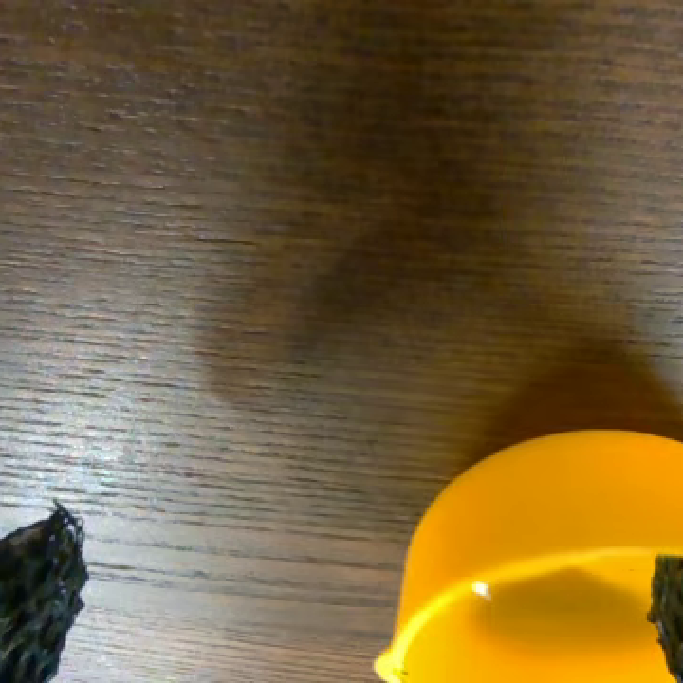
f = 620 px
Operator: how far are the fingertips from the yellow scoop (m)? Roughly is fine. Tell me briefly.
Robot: 0.03 m from the fingertips.
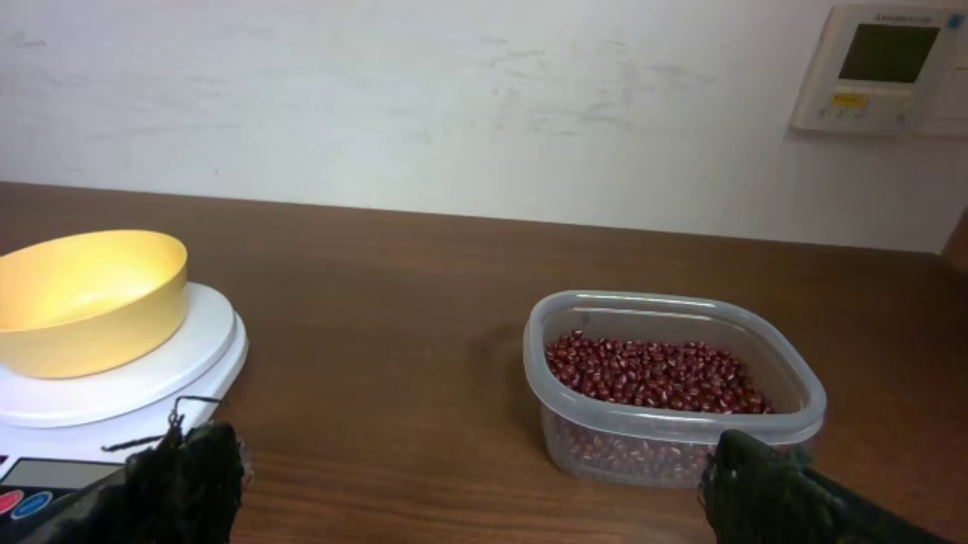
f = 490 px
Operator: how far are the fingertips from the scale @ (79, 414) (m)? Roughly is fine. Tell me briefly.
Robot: 0.29 m from the fingertips.
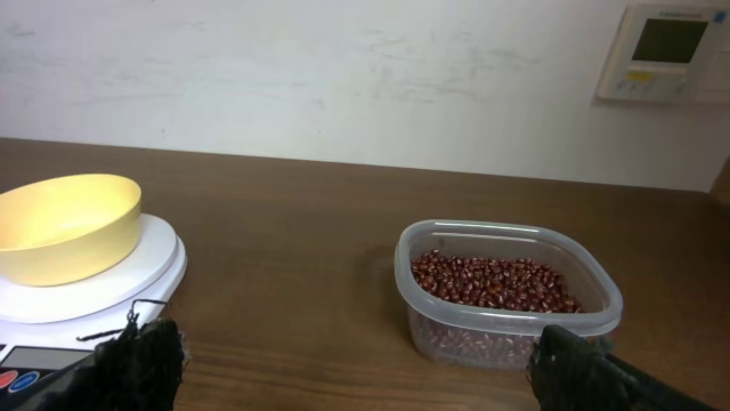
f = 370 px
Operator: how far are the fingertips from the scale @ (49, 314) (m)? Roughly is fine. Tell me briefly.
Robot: 0.29 m from the fingertips.
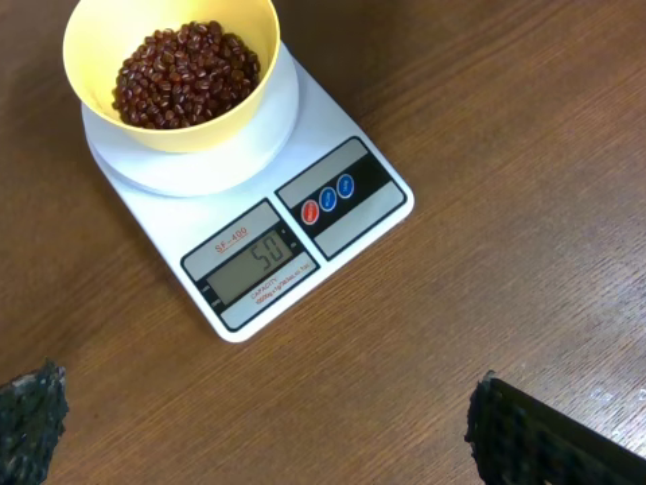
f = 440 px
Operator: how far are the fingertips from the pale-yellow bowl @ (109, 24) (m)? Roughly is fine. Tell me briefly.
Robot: 0.26 m from the fingertips.
